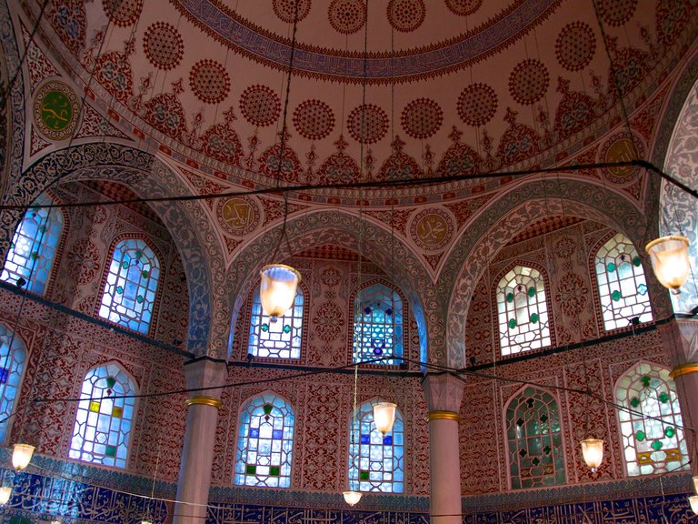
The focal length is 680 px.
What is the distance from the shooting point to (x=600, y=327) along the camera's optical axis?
12017mm

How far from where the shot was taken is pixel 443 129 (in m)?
12.0

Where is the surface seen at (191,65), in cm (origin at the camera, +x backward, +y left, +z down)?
(-1109, 257, -320)

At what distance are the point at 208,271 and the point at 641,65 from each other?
722 centimetres

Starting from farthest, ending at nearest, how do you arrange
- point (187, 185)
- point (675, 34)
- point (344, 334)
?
point (344, 334) → point (187, 185) → point (675, 34)

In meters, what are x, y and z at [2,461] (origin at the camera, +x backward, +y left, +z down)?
(-9.91, 5.02, 2.89)

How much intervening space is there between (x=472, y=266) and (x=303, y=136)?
375 centimetres

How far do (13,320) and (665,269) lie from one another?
9549 mm

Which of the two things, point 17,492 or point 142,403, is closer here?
point 17,492

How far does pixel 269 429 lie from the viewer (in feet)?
41.5

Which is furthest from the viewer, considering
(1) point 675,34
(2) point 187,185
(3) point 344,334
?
(3) point 344,334

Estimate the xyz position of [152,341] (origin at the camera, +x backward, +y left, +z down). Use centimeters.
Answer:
(-1217, 351, 142)

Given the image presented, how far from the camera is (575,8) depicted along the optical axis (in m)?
10.3

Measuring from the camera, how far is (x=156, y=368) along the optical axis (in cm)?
1232

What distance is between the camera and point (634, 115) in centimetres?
962

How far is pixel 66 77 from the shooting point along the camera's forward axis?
9.40 m

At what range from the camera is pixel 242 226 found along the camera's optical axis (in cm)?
1151

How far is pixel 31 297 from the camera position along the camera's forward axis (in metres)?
11.0

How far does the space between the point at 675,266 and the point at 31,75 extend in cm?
786

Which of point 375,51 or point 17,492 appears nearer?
point 17,492

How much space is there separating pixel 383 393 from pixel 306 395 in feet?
4.80

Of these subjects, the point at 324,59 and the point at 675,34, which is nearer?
the point at 675,34

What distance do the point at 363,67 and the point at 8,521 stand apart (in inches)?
356
